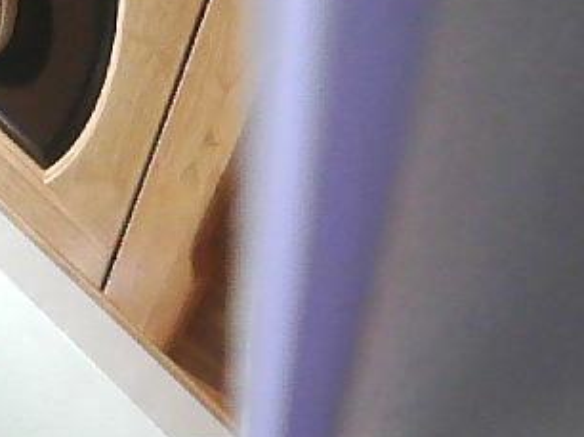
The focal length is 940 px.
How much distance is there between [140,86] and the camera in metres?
0.705

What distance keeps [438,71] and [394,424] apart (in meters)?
0.157

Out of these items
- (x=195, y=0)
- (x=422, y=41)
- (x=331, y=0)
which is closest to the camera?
(x=331, y=0)

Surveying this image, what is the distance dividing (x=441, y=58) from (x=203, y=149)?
379 mm

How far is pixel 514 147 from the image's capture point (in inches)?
12.96

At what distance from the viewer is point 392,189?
1.176ft

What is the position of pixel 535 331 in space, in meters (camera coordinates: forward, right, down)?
(0.347, 0.088, 0.041)

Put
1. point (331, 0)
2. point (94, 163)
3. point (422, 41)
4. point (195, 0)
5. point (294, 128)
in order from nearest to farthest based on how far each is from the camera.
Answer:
point (331, 0), point (294, 128), point (422, 41), point (195, 0), point (94, 163)

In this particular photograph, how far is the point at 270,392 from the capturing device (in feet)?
0.255

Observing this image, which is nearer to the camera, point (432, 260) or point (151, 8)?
point (432, 260)

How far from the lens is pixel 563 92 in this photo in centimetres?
31.4

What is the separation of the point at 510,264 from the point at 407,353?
6.3cm

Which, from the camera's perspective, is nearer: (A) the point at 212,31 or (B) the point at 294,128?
(B) the point at 294,128

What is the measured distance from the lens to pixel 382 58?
11.40 inches

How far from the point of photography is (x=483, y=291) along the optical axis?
35.6 centimetres

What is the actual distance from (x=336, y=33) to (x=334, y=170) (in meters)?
0.031

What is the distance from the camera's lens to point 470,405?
0.374 metres

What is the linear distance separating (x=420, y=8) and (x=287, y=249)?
0.120m

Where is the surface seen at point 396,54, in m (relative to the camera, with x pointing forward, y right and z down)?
(0.318, 0.034, -0.054)

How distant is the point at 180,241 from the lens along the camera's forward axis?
2.433 feet

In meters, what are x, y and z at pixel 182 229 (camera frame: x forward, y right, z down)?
(0.733, -0.085, 0.009)

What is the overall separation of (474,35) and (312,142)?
0.421 ft

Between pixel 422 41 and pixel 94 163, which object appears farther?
pixel 94 163
